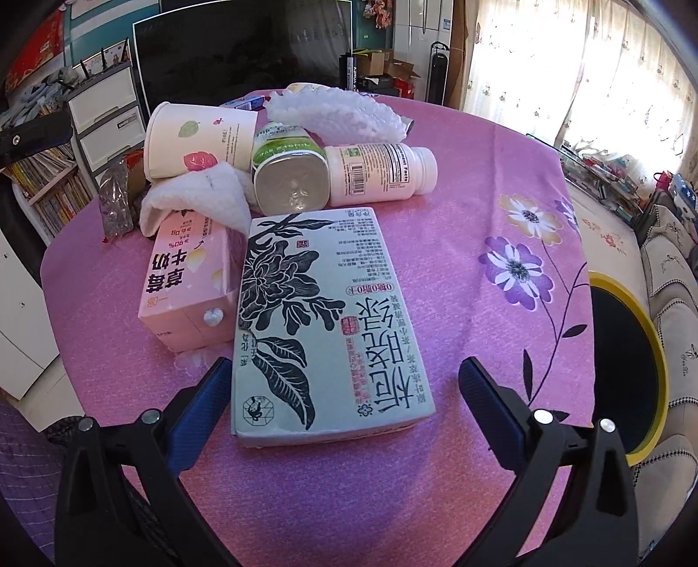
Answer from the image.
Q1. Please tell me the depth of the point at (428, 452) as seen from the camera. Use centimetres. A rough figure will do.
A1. Looks like 10 centimetres.

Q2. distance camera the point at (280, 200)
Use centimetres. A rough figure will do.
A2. The depth is 16 centimetres.

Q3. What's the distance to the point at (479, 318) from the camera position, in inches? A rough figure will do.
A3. I'd say 5 inches.

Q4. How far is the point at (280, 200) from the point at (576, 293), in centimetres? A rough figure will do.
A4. Somewhere around 23 centimetres.

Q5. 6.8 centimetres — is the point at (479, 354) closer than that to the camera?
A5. no

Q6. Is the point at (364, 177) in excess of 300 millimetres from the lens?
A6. no

